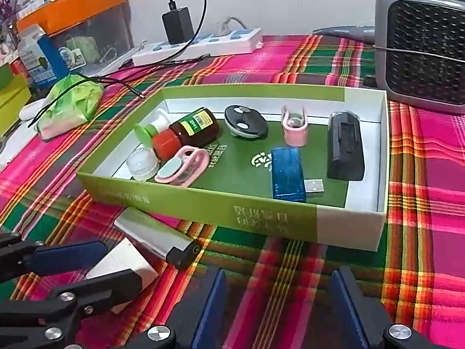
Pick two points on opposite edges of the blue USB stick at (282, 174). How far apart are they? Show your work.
Real span ≈ 2.1 cm
Edges: (271, 175), (302, 174)
Apparent span = √((302 - 271)² + (175 - 174)²) = 31 px
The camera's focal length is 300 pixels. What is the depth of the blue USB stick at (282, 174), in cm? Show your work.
Distance = focal length × real span / apparent span = 300 × 2.1 / 31 = 20.3 cm
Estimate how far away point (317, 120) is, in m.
0.274
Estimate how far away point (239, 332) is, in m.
0.150
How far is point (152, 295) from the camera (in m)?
0.169
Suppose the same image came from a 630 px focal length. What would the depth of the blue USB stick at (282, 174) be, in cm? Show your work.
Distance = focal length × real span / apparent span = 630 × 2.1 / 31 = 42.7 cm
